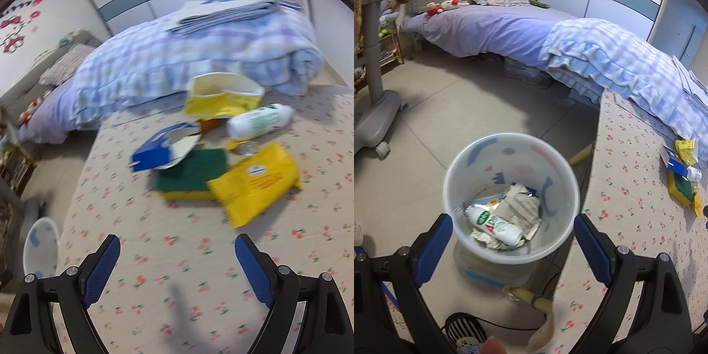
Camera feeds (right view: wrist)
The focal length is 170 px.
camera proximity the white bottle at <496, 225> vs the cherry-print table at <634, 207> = cherry-print table
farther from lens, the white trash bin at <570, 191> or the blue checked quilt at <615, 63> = blue checked quilt
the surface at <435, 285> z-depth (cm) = 35.1
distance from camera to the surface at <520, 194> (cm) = 31.1
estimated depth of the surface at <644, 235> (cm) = 21.5
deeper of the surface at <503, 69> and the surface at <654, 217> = surface at <503, 69>
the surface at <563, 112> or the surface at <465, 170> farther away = surface at <563, 112>
